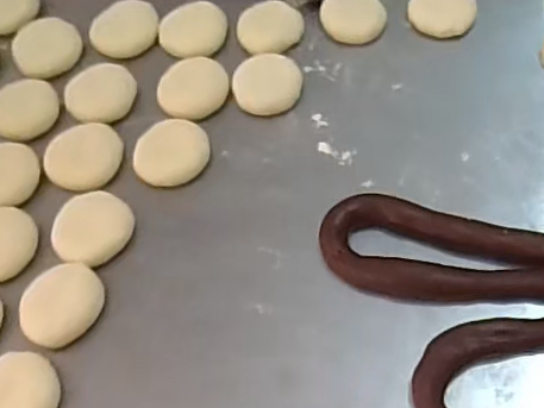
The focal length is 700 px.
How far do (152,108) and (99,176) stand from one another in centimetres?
9.8

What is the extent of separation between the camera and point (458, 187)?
0.619 metres

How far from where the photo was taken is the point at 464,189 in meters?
0.618

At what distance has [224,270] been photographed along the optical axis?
2.012ft

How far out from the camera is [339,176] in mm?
640

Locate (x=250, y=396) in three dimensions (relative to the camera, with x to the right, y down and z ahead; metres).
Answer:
(-0.016, 0.154, 0.568)

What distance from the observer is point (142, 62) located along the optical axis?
2.469ft

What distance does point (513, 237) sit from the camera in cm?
56.4

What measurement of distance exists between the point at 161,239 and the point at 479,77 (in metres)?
0.339

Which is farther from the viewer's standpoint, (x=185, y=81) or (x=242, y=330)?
(x=185, y=81)

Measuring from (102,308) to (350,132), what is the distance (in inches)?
10.65

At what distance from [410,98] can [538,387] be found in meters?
0.299

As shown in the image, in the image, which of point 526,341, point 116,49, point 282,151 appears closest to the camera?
point 526,341

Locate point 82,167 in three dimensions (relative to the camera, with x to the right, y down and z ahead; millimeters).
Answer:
(-171, -34, 672)

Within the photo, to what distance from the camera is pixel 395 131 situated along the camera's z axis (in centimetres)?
65.8

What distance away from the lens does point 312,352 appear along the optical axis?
1.874ft

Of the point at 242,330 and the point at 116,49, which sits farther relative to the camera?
the point at 116,49

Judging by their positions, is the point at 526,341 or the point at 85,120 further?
the point at 85,120

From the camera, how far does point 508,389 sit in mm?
518

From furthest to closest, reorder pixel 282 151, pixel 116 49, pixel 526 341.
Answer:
pixel 116 49, pixel 282 151, pixel 526 341

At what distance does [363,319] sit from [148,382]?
0.180 m

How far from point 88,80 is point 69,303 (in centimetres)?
23.5

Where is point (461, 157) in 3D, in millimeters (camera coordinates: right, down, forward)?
(175, -43, 632)
